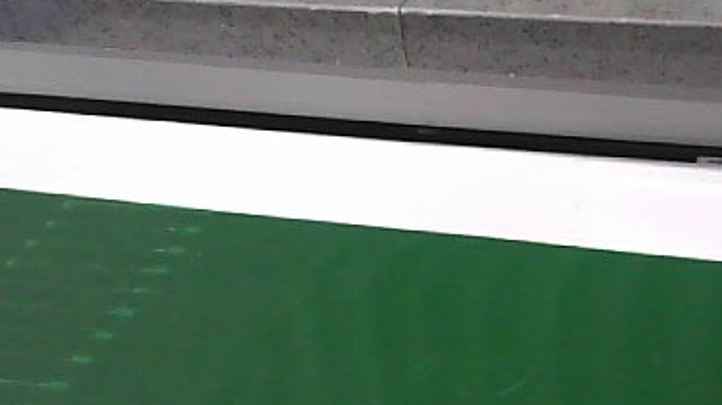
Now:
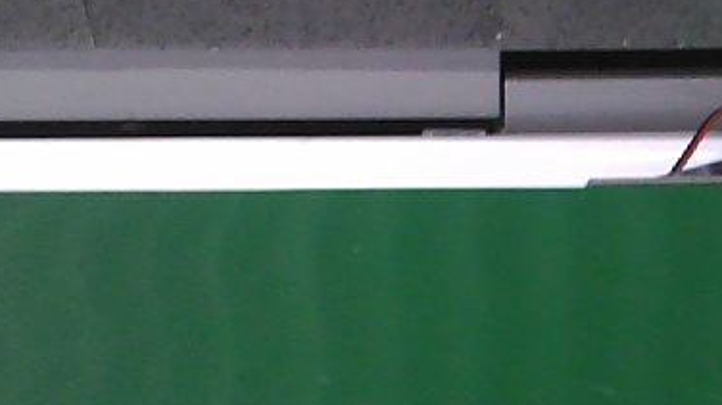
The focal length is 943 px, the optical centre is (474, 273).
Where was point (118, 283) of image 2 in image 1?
[440, 329]
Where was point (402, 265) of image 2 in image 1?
[694, 345]
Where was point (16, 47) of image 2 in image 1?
[338, 62]
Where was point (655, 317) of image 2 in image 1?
out of view
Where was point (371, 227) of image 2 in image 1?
[664, 298]
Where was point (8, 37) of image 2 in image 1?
[333, 53]
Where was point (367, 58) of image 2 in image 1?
[652, 89]
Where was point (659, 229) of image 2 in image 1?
out of view
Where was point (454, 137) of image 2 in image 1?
out of view
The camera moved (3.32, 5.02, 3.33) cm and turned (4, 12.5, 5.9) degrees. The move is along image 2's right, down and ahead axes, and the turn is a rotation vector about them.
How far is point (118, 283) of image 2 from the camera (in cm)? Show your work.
In image 1: (440, 329)
Lens distortion: small
Without the rotation = (440, 329) rotated by (-4, -12.5, -5.9) degrees = (238, 413)
Parallax in y = 413 − 283 = 130 px
Pixels from centre = 413 − 273 = 140 px
Depth = (focal length × move down − pixels from centre × move ahead) / parallax = (943 × 5.02 − 140 × 3.33) / 130 = (4733.86 − 466.2) / 130 = 4267.66 / 130 = 32.8 cm
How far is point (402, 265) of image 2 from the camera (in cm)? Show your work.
In image 1: (694, 345)
Lens distortion: small
Without the rotation = (694, 345) rotated by (-4, -12.5, -5.9) degrees = (495, 397)
Parallax in y = 397 − 265 = 132 px
Pixels from centre = 397 − 273 = 124 px
Depth = (focal length × move down − pixels from centre × move ahead) / parallax = (943 × 5.02 − 124 × 3.33) / 132 = (4733.86 − 412.92) / 132 = 4320.94 / 132 = 32.7 cm
